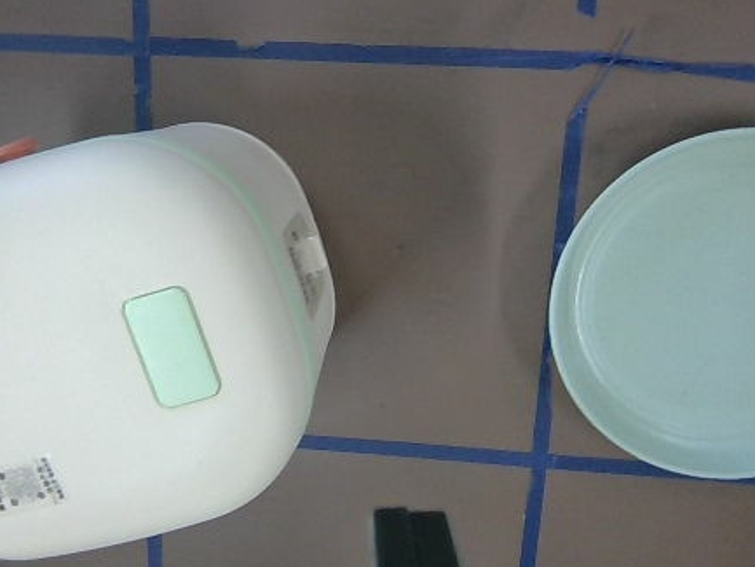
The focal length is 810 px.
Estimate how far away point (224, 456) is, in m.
0.31
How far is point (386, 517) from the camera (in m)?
0.15
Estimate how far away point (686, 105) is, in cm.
43.7
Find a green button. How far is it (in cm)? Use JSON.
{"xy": [164, 328], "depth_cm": 29.8}
